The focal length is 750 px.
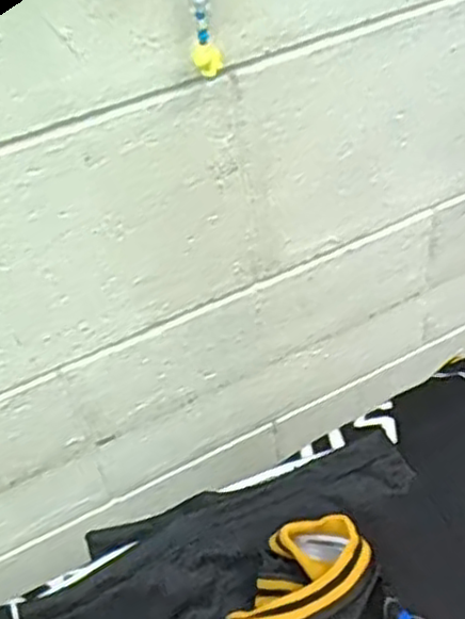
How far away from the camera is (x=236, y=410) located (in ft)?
2.637

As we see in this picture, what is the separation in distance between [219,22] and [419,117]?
0.230 meters

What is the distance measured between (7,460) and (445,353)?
21.97 inches

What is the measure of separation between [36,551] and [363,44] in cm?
59.1

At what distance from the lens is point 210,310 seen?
2.320 feet

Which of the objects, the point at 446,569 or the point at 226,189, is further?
the point at 226,189

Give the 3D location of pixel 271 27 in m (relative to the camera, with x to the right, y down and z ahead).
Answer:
(0.029, -0.207, 0.567)

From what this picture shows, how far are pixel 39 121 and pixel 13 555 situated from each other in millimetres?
465

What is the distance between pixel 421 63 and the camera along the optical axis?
2.148 ft

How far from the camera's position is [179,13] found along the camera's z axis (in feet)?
1.743

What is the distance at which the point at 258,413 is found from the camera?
83.1 cm

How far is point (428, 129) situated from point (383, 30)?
121 millimetres

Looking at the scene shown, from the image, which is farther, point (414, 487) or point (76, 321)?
point (76, 321)

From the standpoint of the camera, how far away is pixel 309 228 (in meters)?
0.708

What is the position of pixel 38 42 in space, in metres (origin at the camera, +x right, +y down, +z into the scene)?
(-0.124, -0.171, 0.501)

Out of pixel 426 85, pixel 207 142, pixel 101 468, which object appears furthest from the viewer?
pixel 101 468

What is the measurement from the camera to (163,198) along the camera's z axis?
1.999 feet

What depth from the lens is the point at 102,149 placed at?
1.852 ft

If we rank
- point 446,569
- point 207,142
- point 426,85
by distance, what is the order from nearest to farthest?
point 446,569 < point 207,142 < point 426,85

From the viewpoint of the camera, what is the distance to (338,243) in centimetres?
73.5

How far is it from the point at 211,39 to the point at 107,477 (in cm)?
43.7

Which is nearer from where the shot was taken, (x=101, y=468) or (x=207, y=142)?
(x=207, y=142)

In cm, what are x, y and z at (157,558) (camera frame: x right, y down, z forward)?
(-5.5, 18.3, 54.5)
